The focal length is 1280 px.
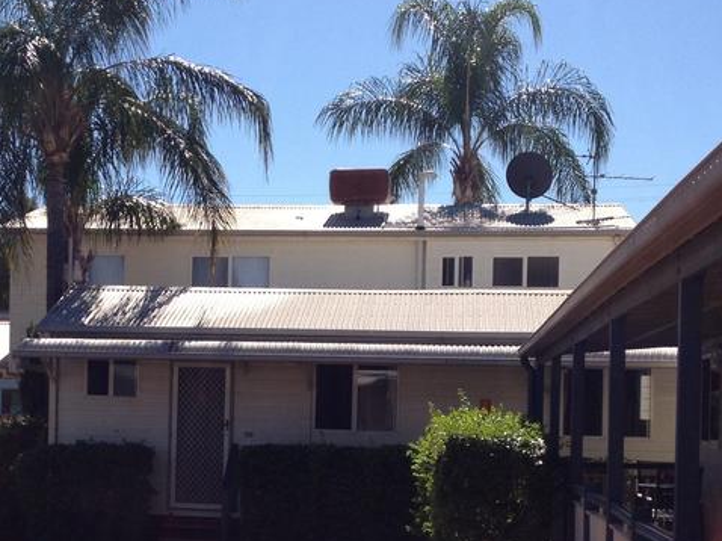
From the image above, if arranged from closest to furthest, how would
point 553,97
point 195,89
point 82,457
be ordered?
point 82,457, point 195,89, point 553,97

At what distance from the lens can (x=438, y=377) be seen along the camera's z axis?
19.2 m

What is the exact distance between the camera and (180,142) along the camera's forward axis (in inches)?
822

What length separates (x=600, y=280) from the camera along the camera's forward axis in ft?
27.0

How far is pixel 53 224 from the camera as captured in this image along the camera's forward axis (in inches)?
844

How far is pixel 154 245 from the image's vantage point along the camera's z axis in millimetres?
24065

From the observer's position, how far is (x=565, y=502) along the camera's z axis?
11445 millimetres

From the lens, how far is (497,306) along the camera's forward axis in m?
20.5

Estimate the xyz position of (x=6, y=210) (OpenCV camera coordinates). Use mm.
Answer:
(-5719, -979, 20486)

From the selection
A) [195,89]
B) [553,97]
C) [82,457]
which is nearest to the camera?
[82,457]

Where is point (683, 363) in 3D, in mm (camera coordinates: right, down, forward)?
(1593, 469, 6535)

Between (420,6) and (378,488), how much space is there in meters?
17.3

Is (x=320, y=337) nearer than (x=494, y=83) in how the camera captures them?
Yes

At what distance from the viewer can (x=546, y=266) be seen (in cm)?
2443

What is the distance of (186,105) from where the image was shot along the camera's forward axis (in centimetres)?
2130

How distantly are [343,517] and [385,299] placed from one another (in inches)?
179

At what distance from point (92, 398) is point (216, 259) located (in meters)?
5.26

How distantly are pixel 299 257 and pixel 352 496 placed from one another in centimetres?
766

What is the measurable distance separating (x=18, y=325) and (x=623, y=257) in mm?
18673

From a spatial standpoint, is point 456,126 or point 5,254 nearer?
point 5,254

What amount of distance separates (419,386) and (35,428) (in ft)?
19.8

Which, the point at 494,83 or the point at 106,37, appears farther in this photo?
the point at 494,83

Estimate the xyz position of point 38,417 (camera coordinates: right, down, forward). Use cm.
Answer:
(-517, 235, 2014)
